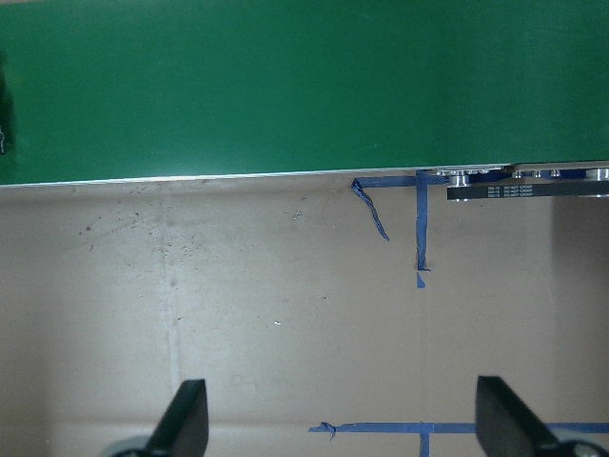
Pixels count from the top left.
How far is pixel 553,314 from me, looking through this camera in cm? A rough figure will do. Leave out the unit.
41
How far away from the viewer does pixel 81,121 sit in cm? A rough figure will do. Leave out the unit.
36
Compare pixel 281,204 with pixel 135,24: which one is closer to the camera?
pixel 135,24
